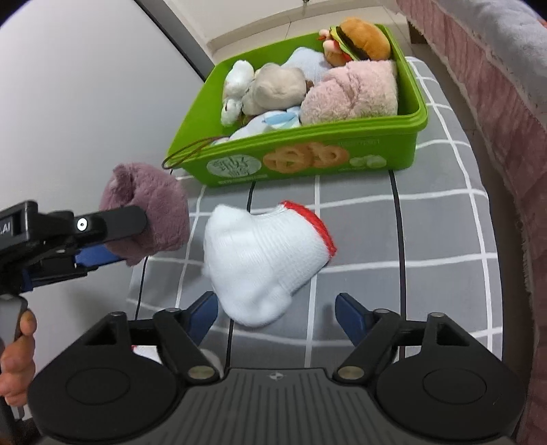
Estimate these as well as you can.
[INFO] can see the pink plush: YES
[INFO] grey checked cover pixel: 427,240
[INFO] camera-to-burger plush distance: 8 inches
